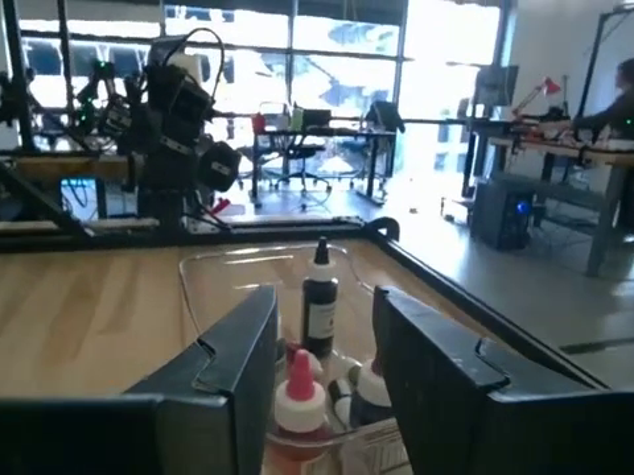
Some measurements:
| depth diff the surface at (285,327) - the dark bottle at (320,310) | 7cm |
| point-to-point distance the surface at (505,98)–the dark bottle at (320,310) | 435cm |
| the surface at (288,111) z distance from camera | 412cm |
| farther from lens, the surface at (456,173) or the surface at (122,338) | the surface at (456,173) |
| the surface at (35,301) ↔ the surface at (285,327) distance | 31cm |
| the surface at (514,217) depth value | 351cm |
